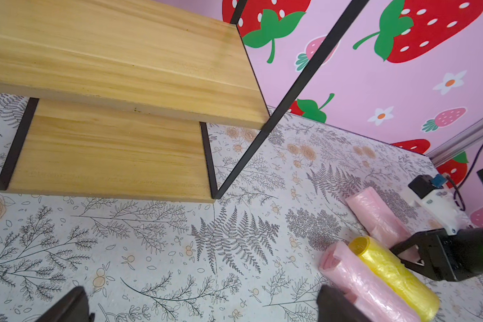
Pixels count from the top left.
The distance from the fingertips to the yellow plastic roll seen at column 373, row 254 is forty centimetres.
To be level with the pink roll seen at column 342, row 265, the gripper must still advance nineteen centimetres.
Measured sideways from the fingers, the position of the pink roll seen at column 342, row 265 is twenty centimetres to the right.
